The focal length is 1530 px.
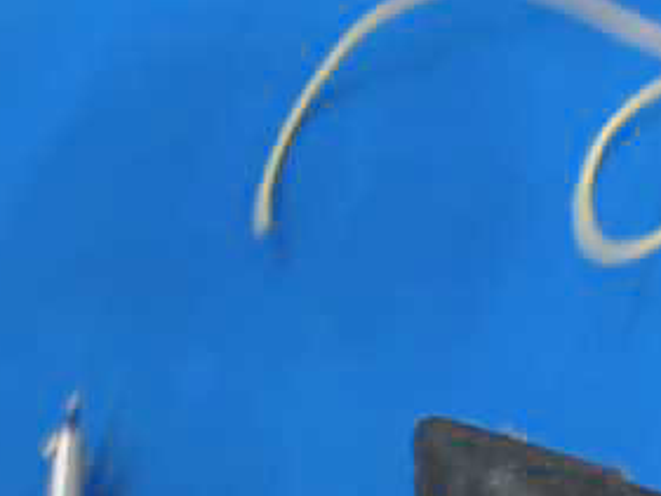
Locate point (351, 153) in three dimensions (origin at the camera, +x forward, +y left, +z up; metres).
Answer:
(0.481, -0.006, 0.029)

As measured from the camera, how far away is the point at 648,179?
0.478 m

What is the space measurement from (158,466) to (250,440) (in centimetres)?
2.5

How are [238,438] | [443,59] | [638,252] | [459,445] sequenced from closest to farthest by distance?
[459,445], [238,438], [638,252], [443,59]

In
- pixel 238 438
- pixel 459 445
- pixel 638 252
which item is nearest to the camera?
pixel 459 445

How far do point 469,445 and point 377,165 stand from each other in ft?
1.103

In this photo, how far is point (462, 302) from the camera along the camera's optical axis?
43.6 centimetres

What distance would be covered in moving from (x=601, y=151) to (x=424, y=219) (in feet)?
0.214

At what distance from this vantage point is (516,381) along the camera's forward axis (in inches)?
16.38

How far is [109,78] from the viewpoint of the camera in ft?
1.662

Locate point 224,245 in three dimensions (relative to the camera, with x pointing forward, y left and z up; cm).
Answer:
(44.9, 3.1, 0.1)

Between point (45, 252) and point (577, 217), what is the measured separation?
6.20 inches

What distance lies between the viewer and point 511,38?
52.8cm

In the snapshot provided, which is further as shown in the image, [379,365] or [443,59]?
[443,59]

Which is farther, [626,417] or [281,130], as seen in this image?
[281,130]

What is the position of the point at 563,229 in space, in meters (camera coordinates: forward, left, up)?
(0.462, -0.068, 0.005)

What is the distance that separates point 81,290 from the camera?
0.433 m

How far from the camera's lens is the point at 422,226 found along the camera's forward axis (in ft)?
1.503

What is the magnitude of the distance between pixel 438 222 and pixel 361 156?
37 millimetres

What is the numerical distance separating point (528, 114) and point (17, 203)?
0.164m

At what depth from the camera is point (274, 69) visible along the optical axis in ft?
1.680

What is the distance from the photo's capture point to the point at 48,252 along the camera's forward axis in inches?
17.49
